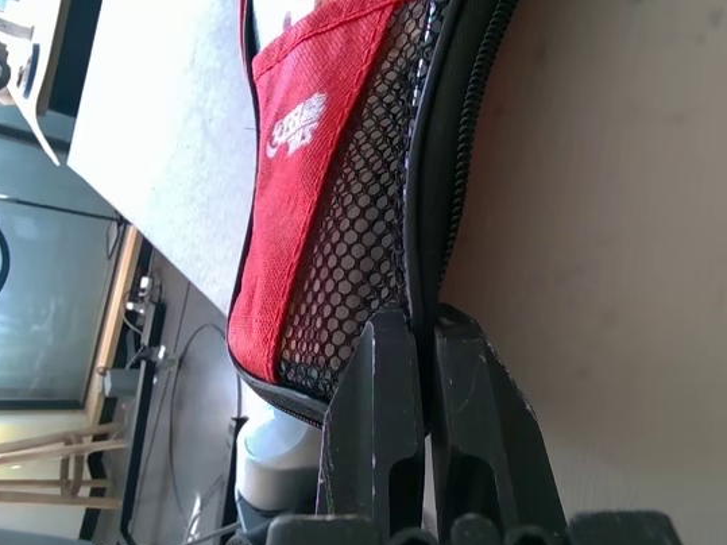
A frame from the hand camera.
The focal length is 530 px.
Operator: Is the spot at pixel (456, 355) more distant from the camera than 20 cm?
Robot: No.
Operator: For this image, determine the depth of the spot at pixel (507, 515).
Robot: 7.2 cm.
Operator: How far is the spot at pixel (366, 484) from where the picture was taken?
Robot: 7.8 cm.
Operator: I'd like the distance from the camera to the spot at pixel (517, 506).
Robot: 7.4 cm.
